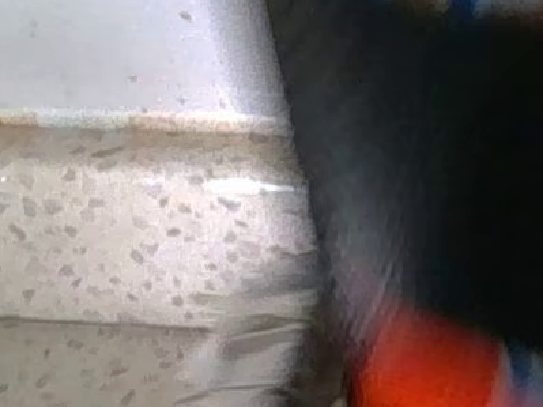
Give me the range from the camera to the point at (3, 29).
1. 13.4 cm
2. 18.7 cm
2

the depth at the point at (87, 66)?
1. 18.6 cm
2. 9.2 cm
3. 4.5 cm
1

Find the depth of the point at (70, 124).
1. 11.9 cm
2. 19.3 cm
2

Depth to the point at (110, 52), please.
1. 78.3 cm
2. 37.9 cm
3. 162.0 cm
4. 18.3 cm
4

